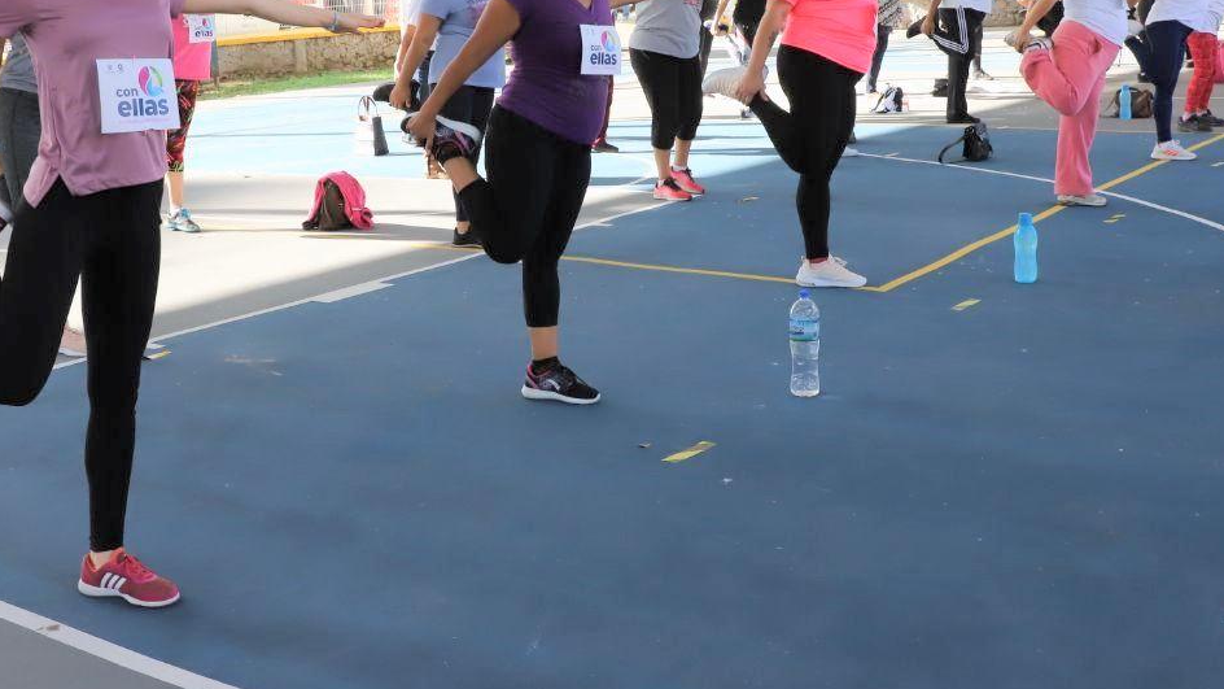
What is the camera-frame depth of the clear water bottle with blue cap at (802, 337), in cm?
508.6
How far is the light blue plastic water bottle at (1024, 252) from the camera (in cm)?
672.3
